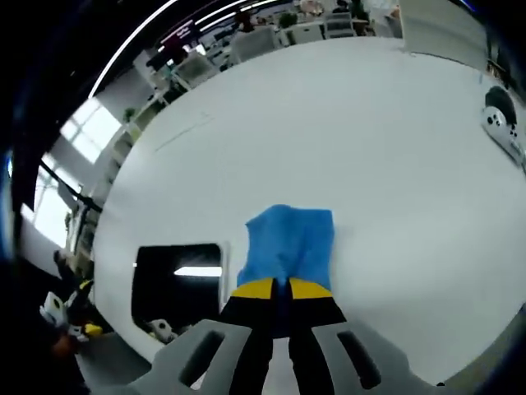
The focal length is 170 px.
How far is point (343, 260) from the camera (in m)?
0.143
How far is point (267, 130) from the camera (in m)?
0.279
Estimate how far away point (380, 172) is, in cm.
16.9
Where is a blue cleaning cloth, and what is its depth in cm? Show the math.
Location: (291, 239)
Endpoints: (250, 245), (331, 248)
Span in the image = √((331 − 250)² + (248 − 245)²) = 81 px
Physical span ≈ 5.9 cm
Depth = focal length × physical span ÷ span in the image = 170 × 5.9 ÷ 81 = 12.4 cm
